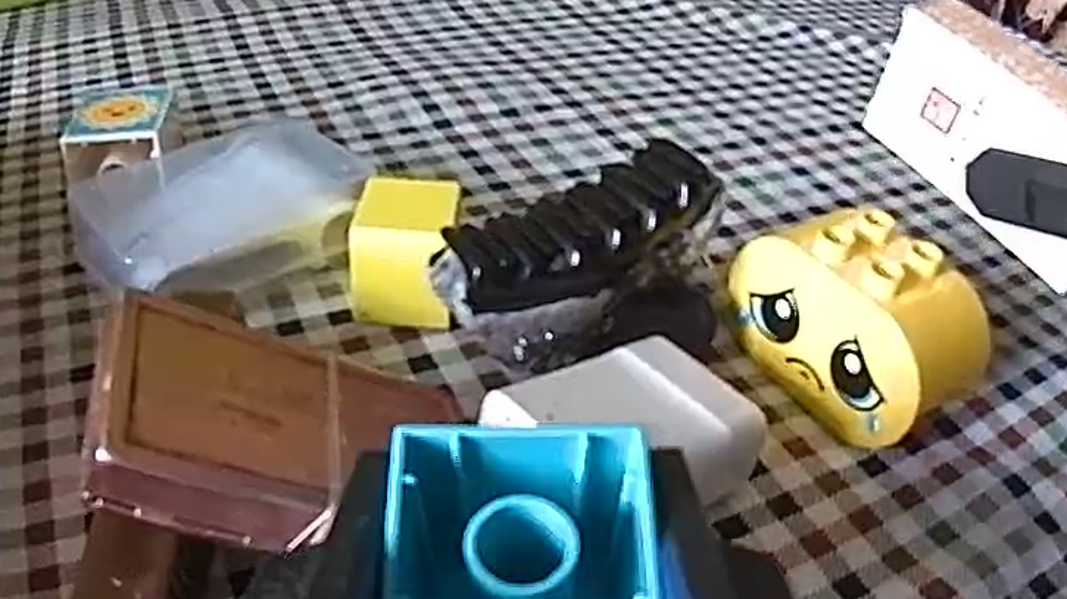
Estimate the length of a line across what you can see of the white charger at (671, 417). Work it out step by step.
Real size ≈ 4.6 cm
Edge pixels: (551, 372), (760, 451)
Size in the image = √((760 - 551)² + (451 - 372)²) = 223 px
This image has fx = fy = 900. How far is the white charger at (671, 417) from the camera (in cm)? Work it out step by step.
Depth = focal length · real size / size in the image = 900 · 4.6 / 223 = 18.6 cm
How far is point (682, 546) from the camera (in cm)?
9.5
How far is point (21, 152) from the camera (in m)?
0.298
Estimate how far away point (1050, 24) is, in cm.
73.8
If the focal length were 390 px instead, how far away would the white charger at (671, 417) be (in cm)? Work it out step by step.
Depth = focal length · real size / size in the image = 390 · 4.6 / 223 = 8.0 cm
